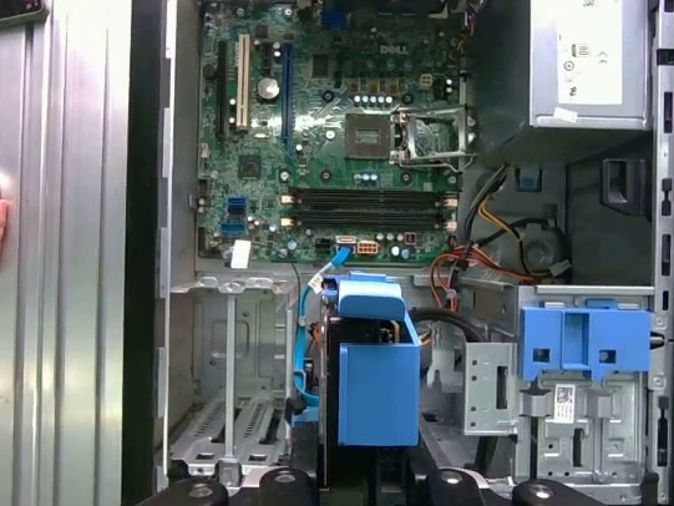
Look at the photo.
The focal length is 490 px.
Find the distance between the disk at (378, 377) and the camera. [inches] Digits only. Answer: 4.7
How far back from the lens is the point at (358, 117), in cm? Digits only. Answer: 45.9
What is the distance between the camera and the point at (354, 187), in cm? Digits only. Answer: 46.1
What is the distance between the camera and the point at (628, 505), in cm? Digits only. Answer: 31.8
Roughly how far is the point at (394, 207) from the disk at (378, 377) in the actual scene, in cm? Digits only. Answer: 34.9
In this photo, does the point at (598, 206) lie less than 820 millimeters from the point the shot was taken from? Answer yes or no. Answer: Yes
